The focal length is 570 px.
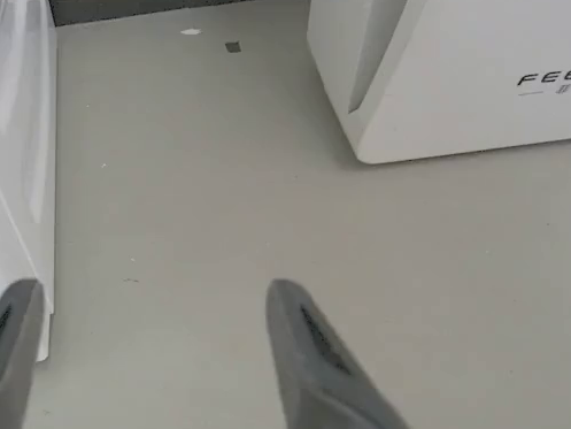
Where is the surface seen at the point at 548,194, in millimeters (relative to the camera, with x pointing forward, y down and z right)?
(607, -16, 241)

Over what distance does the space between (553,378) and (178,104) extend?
45.6 centimetres

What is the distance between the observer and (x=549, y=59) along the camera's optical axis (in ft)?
1.750

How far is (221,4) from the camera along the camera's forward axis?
0.813 meters

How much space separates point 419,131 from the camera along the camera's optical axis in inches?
22.62

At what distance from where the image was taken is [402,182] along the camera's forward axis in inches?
23.83

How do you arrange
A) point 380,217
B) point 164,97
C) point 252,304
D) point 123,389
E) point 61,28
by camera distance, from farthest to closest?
point 61,28 → point 164,97 → point 380,217 → point 252,304 → point 123,389

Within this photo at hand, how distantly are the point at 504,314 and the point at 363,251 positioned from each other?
0.405ft

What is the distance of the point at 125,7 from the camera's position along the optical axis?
31.05 inches

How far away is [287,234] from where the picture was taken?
0.553m

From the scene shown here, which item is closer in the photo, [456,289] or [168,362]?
[168,362]

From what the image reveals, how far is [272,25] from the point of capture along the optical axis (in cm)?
77.6

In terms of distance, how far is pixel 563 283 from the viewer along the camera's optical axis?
0.542 m

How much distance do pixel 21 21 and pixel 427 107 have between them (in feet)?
1.227

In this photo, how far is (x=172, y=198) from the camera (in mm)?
571

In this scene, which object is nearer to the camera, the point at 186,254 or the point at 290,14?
the point at 186,254

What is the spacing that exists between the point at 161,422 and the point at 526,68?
41.6 cm

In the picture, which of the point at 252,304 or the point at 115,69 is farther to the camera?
the point at 115,69

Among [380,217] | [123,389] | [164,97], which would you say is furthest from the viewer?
[164,97]

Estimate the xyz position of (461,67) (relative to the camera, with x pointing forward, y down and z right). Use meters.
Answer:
(0.516, -0.118, 0.137)

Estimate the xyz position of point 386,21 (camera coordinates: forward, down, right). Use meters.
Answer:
(0.509, -0.157, 0.078)

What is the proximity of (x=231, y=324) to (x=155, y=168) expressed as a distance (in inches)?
8.09

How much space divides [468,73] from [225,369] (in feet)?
1.031
